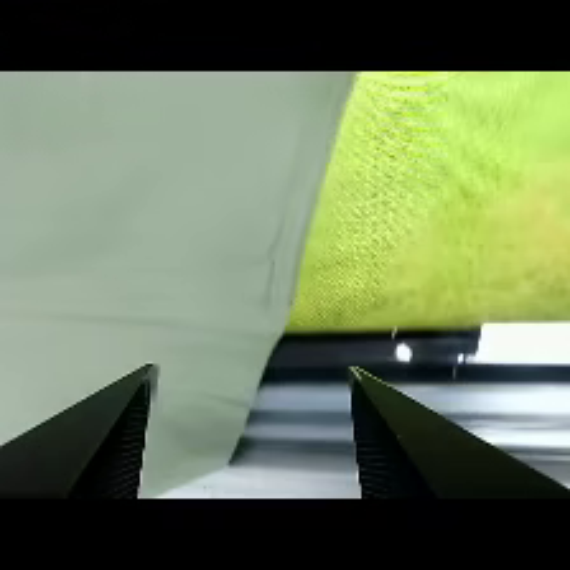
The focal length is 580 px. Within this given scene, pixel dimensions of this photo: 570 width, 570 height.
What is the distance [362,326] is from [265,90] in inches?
4.68

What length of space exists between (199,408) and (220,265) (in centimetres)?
9.1

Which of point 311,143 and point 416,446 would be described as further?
point 311,143

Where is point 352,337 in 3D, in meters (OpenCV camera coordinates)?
(0.052, 0.010, 0.290)

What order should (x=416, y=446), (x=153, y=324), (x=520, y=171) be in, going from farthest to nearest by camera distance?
1. (x=153, y=324)
2. (x=520, y=171)
3. (x=416, y=446)

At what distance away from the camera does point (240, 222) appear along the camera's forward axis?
0.286 metres

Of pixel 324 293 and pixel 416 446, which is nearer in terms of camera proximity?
pixel 416 446

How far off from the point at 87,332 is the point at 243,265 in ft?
0.367

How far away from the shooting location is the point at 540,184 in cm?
23.5

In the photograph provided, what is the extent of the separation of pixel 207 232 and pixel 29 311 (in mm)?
132

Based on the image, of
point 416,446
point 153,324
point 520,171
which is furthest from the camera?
point 153,324

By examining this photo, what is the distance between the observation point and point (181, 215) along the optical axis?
29.4 cm

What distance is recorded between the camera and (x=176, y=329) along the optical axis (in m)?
0.325

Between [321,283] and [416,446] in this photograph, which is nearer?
[416,446]

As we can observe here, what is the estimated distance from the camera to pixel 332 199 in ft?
0.871

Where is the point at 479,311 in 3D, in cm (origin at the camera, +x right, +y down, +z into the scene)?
(10.5, -0.2, 26.3)

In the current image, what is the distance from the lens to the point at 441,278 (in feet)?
0.863

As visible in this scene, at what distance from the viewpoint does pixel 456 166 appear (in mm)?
242

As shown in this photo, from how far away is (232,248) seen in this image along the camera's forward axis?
0.960 ft

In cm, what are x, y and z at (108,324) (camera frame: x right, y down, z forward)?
(-8.1, 0.5, 34.0)

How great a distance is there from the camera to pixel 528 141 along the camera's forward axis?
9.08 inches

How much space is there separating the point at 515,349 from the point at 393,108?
11.9cm
